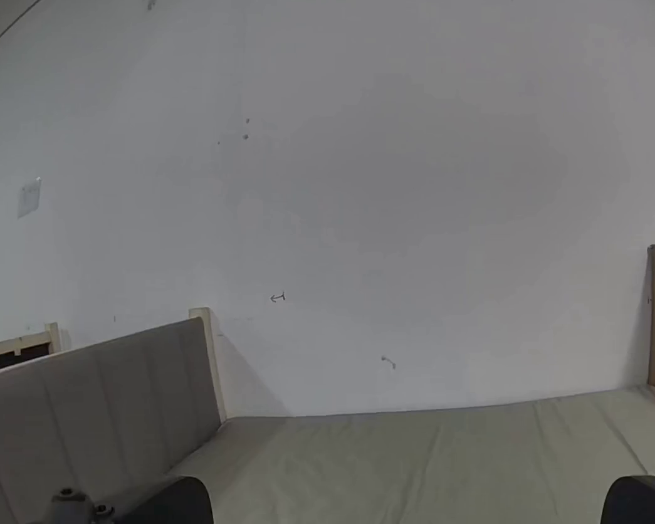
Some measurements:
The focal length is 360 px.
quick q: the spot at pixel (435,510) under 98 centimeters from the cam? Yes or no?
yes

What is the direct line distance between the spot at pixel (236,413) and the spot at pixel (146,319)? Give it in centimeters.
Straight line: 48.1 centimeters.

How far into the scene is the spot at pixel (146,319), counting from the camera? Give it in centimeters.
That's 123.3 centimeters.

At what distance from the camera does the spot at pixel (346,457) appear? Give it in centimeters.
76.8 centimeters or so.

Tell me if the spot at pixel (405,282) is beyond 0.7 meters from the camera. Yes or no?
yes

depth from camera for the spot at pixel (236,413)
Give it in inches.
That's 44.9 inches.

